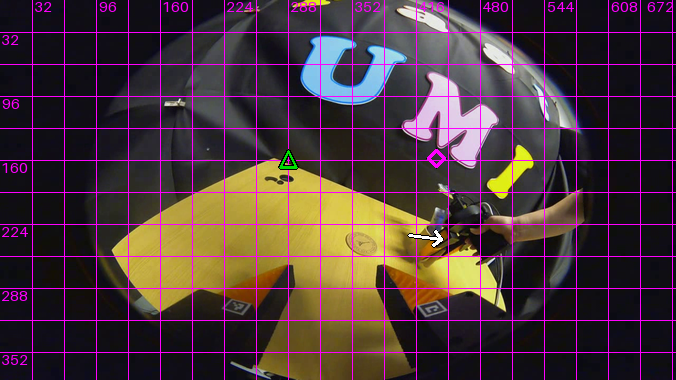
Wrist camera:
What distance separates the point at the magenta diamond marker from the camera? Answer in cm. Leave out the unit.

54.4

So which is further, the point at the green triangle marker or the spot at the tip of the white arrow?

point at the green triangle marker

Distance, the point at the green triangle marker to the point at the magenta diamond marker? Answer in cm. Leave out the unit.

57.6

